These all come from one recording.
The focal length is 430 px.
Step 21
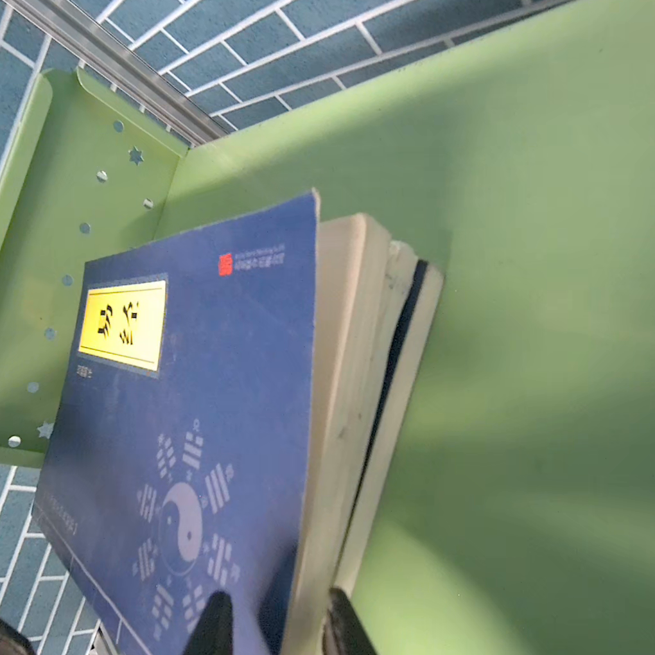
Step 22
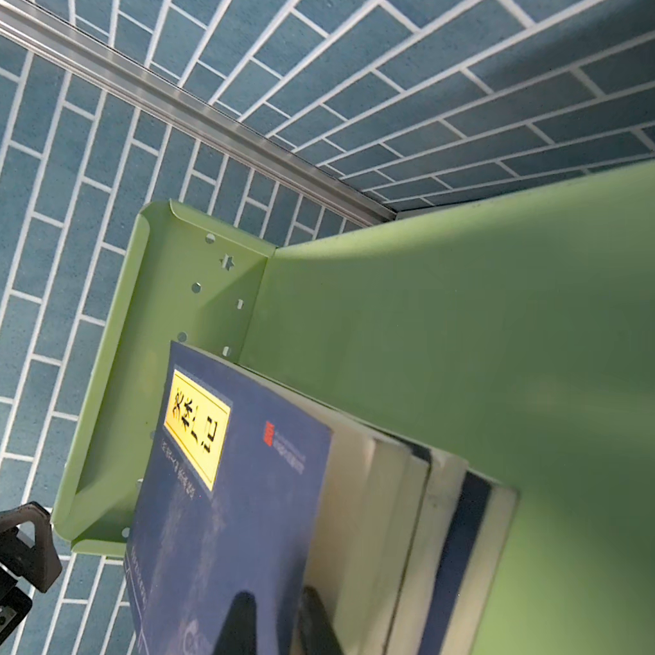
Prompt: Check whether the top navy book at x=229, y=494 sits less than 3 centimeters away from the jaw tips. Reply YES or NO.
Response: NO.

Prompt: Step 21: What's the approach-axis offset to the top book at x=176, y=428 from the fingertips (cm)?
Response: Roughly 4.9 centimeters.

